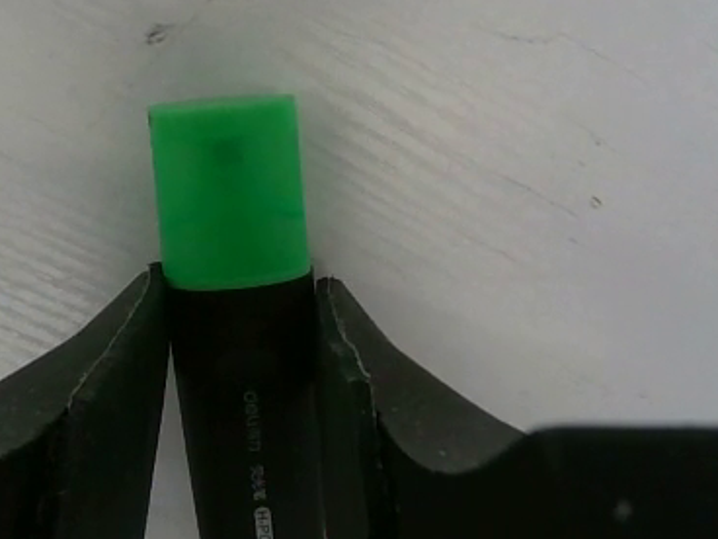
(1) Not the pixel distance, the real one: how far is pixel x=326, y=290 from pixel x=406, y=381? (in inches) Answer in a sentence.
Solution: Measured in 3D, the distance from pixel x=326, y=290 to pixel x=406, y=381 is 1.7 in.
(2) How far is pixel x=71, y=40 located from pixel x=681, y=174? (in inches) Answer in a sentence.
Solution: The estimated distance from pixel x=681, y=174 to pixel x=71, y=40 is 4.8 in.
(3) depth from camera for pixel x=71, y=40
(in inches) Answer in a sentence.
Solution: The depth of pixel x=71, y=40 is 5.2 in.
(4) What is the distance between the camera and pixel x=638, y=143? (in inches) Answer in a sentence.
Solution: From the viewpoint of this photo, pixel x=638, y=143 is 6.1 in away.
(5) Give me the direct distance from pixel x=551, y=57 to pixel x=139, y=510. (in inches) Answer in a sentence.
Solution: Pixel x=139, y=510 lies at a distance from pixel x=551, y=57 of about 4.3 in.
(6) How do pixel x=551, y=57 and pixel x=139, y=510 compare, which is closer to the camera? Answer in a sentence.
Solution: Of pixel x=551, y=57 and pixel x=139, y=510, the one in front from the camera's view is pixel x=139, y=510.
